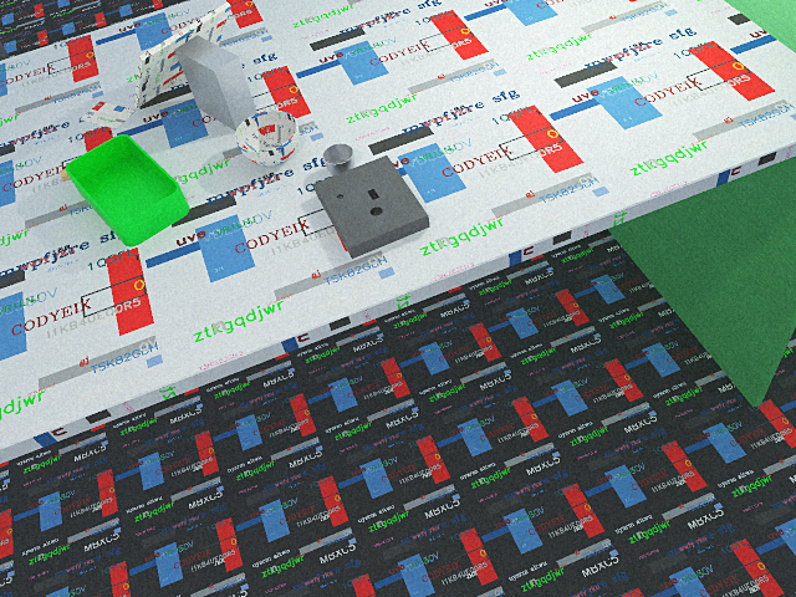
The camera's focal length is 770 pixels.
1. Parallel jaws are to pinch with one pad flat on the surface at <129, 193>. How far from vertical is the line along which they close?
Around 0 deg
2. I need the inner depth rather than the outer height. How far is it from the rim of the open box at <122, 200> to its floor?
Around 4.2 cm
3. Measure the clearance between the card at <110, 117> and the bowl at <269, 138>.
Around 26.1 cm
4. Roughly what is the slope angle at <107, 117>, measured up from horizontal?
Around 0 deg
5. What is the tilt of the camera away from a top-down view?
Around 39 deg
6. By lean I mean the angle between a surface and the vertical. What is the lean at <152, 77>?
Around 40 deg
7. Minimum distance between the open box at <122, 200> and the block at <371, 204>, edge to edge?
Around 19.5 cm
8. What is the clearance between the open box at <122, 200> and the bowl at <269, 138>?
Around 10.8 cm
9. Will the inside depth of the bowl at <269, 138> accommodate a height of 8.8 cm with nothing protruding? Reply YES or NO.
NO
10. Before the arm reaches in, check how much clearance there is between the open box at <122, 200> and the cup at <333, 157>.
Around 21.4 cm
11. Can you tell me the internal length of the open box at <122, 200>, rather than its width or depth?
Around 18.9 cm
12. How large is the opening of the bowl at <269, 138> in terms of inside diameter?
Around 9.4 cm
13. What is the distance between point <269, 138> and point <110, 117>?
Around 31.9 cm
